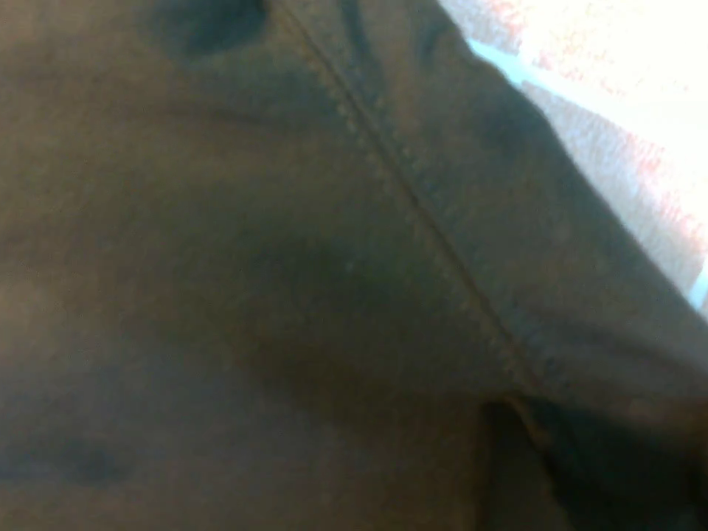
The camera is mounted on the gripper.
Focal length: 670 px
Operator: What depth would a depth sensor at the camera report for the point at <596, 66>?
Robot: Approximately 4.8 inches.
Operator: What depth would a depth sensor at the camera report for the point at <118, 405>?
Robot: Approximately 5.1 inches.
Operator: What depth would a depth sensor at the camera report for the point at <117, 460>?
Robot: Approximately 5.1 inches.
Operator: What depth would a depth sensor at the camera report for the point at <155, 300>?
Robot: Approximately 5.1 inches.
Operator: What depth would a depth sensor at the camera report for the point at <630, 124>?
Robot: Approximately 4.8 inches.
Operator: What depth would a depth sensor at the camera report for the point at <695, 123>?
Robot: Approximately 4.8 inches.
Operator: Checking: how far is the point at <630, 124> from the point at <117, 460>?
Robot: About 4.6 inches.
